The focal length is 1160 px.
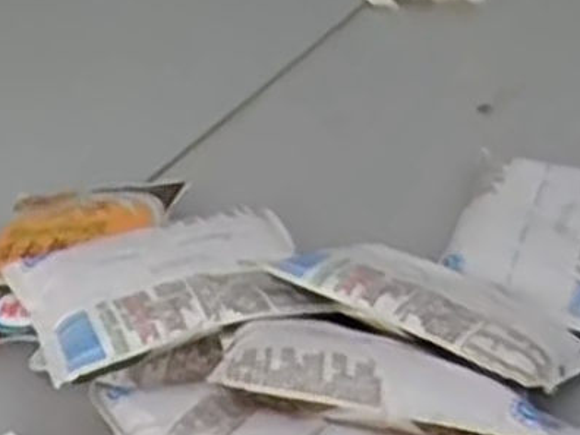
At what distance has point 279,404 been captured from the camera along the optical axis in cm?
42.5

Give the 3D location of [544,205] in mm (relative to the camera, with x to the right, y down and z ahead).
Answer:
(125, -5, 575)

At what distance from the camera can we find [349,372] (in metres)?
0.429

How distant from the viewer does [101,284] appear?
1.611 feet

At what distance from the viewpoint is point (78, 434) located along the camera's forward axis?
48.8 centimetres

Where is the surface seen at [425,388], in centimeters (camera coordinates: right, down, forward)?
(5.1, 6.4, 43.1)

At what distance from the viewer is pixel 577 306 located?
0.522m

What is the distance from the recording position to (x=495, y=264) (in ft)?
1.762

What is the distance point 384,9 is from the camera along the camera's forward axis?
0.808 m

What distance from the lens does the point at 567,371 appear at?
1.559ft

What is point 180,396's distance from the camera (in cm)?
45.5

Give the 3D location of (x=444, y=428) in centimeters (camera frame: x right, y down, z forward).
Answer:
(5.7, 7.7, 42.2)
